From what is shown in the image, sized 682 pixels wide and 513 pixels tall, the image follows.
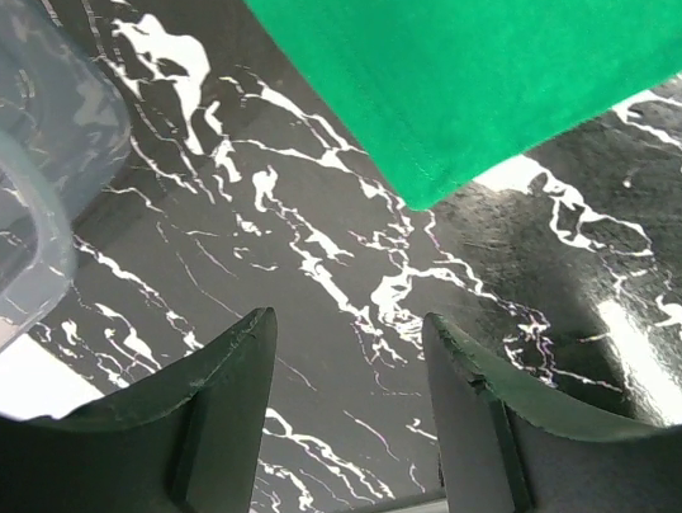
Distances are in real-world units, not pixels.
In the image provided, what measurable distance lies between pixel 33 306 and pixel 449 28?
0.17m

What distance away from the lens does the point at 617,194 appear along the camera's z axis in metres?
0.18

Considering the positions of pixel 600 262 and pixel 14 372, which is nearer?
pixel 600 262

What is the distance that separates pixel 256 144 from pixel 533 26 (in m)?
0.12

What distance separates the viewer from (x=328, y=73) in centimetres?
18.2

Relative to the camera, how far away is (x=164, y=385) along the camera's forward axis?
86 mm

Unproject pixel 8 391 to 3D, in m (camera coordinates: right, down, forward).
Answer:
(-0.243, 0.099, 0.365)

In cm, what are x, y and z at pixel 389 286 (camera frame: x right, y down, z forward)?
(2.4, 1.4, 23.8)

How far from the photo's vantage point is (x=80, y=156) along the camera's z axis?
0.23 metres

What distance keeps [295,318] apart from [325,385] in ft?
0.17

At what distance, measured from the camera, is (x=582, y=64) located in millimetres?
161

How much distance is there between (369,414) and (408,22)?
0.721ft

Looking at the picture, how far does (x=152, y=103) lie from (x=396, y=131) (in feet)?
0.35

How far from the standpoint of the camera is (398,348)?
0.26m

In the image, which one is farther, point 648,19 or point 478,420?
point 648,19

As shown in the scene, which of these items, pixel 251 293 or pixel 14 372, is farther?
pixel 14 372

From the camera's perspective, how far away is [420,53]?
17.2 cm

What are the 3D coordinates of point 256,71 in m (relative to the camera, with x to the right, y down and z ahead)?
(-0.033, -0.072, 0.193)

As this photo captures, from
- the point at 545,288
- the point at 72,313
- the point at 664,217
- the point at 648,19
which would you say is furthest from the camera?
the point at 72,313

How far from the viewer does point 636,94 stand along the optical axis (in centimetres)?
16.4

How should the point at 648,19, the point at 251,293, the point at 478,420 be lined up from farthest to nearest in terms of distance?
1. the point at 251,293
2. the point at 648,19
3. the point at 478,420

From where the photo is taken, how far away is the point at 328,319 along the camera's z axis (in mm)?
261

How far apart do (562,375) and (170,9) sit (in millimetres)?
239
